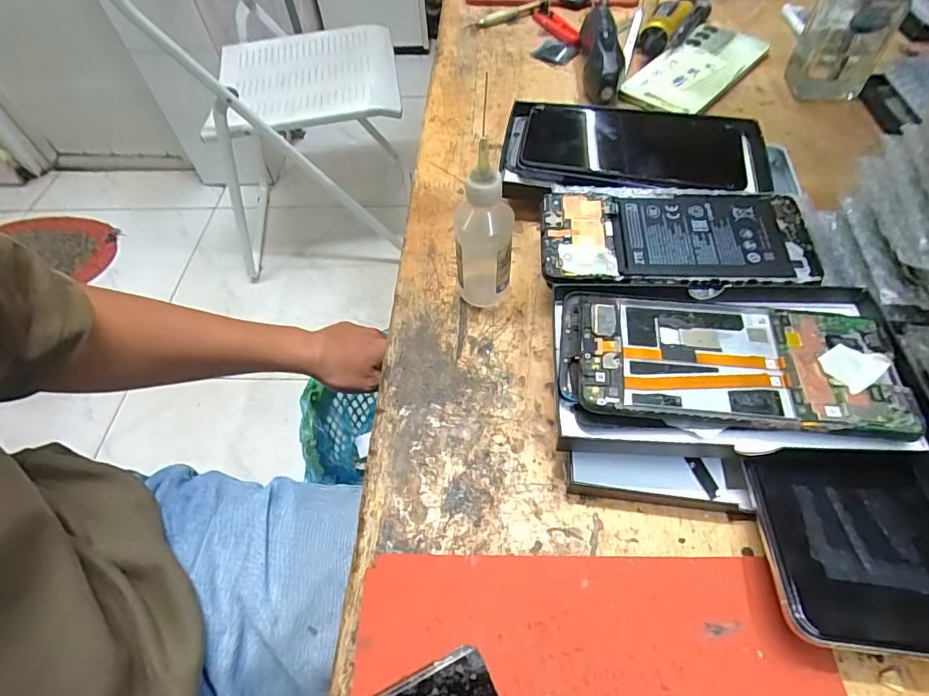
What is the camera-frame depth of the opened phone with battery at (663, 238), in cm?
30.5
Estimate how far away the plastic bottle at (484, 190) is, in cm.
28.7
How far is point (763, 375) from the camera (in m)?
0.25
